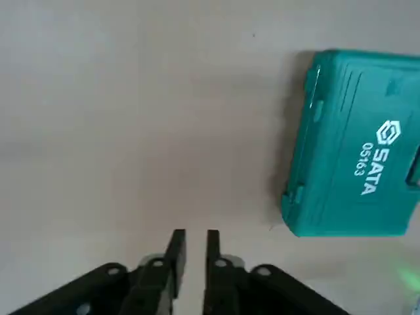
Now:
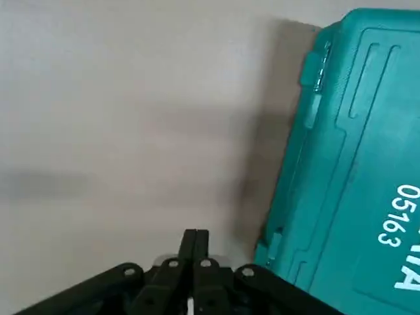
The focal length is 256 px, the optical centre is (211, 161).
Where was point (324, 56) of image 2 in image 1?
[317, 73]
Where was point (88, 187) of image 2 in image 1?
[179, 163]
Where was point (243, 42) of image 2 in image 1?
[264, 69]
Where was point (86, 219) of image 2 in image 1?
[178, 181]
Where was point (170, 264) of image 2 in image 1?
on the gripper
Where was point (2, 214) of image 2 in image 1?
[137, 180]
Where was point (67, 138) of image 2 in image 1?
[168, 137]
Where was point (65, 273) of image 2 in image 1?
[168, 213]
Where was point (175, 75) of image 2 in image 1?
[225, 95]
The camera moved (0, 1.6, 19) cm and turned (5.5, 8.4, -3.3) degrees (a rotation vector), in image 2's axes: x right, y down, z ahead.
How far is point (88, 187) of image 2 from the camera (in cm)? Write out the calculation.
Match in image 1: (179, 163)
Lens distortion: small
Corrected for the turn = (179, 163) rotated by (-5.5, -8.4, 3.3) degrees = (139, 185)
Parallax in x = 139 − 88 = 51 px
Pixels from centre = 139 − 211 = -72 px
Depth = (focal length × move right − pixels from centre × move ahead) / parallax = (256 × 0 − (-72) × 19) / 51 = (0 − (-1368)) / 51 = 1368 / 51 = 26.8 cm
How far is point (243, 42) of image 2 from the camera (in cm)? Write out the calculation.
Match in image 1: (264, 69)
Lens distortion: small
Corrected for the turn = (264, 69) rotated by (-5.5, -8.4, 3.3) degrees = (229, 99)
Parallax in y = 99 − 42 = 57 px
Pixels from centre = 99 − 161 = -62 px
Depth = (focal length × move down − pixels from centre × move ahead) / parallax = (256 × 1.6 − (-62) × 19) / 57 = (409.6 − (-1178)) / 57 = 1587.6 / 57 = 27.9 cm
